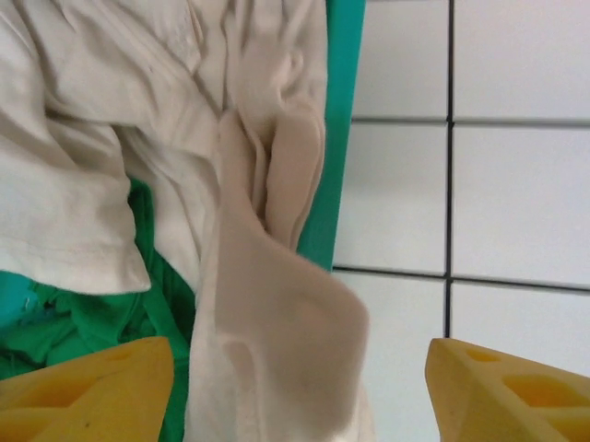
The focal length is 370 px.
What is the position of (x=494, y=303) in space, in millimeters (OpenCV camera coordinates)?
(113, 45, 203)

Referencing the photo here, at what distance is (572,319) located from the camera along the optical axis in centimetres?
19.5

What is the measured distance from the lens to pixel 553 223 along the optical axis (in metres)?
0.21

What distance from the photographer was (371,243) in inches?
8.76

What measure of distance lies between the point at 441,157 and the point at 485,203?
0.126ft

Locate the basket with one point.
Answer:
(341, 138)

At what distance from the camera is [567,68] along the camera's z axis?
0.23m

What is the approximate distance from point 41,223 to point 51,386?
110mm

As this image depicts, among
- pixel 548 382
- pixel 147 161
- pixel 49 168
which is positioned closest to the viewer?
pixel 548 382

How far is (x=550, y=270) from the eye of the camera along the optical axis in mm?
202

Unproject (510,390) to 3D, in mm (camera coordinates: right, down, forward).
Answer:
(39, 31, 66)

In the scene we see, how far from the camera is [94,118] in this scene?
6.83 inches

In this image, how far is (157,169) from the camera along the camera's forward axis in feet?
0.62

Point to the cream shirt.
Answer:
[277,304]

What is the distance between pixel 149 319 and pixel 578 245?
23.6cm

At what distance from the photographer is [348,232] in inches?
8.92

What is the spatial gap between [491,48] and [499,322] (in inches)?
6.92

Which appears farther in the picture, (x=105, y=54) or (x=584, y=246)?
(x=584, y=246)

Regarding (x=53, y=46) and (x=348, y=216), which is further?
(x=348, y=216)
